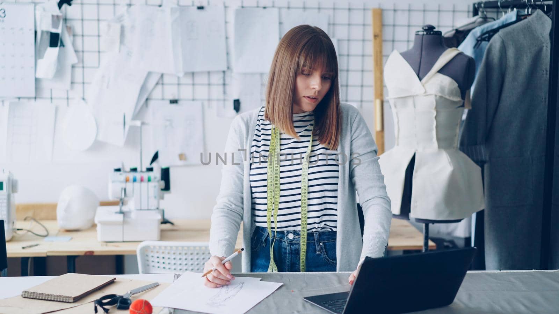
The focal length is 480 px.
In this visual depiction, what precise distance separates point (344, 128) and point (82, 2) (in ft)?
5.78

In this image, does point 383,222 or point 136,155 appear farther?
point 136,155

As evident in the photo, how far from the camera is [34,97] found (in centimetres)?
251

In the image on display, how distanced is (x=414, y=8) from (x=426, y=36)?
2.31 ft

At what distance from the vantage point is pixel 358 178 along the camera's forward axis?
1.44m

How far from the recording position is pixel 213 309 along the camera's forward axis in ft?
3.32

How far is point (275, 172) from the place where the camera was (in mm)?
1446

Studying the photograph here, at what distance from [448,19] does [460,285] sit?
1.96 m

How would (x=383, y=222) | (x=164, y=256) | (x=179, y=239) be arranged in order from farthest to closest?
1. (x=179, y=239)
2. (x=164, y=256)
3. (x=383, y=222)

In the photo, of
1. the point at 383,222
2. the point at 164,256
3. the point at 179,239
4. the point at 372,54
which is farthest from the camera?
the point at 372,54

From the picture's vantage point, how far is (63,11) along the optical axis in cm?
250

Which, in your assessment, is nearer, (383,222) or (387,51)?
(383,222)

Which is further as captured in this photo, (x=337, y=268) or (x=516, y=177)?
(x=516, y=177)

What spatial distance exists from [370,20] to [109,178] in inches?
62.9

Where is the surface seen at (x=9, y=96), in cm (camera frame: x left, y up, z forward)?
(141, 32, 250)

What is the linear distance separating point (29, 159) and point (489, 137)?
7.58 ft

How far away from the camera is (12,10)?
2465mm

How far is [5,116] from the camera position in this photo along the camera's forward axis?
2502 mm

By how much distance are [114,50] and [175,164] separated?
26.9 inches

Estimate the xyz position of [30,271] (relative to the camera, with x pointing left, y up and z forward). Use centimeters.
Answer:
(128, -59, 246)

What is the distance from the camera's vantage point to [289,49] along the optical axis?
1.38m

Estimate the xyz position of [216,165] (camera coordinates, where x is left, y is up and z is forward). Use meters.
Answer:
(0.36, -0.05, 2.68)

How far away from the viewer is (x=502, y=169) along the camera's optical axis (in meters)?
2.11
